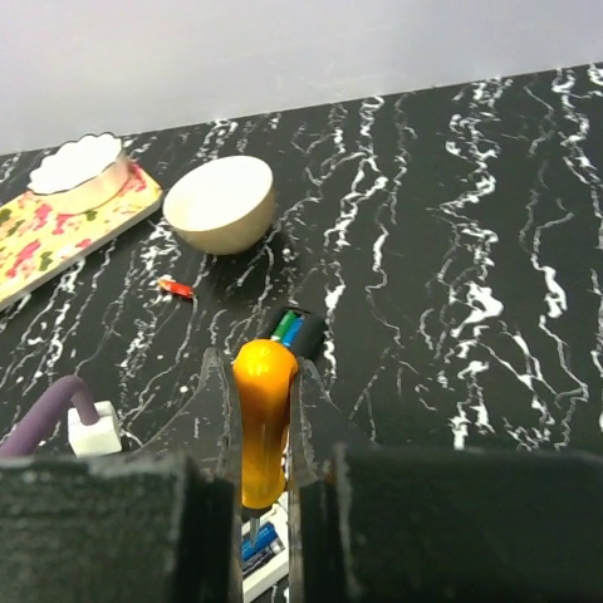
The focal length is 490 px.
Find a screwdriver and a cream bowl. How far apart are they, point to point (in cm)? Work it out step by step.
Screwdriver: at (264, 367), depth: about 11.7 cm
Cream bowl: at (219, 207), depth: about 53.1 cm
Offset across the image: about 13.5 cm
Depth offset = 53.1 - 11.7 = 41.4 cm
Straight-line distance = sqrt(offset across the image^2 + depth offset^2) = sqrt(13.5^2 + 41.4^2) = 43.5 cm
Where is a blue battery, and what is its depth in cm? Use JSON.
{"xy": [297, 325], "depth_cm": 41.2}
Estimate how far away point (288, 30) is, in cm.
60.5
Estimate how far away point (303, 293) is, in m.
0.459
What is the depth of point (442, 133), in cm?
55.6
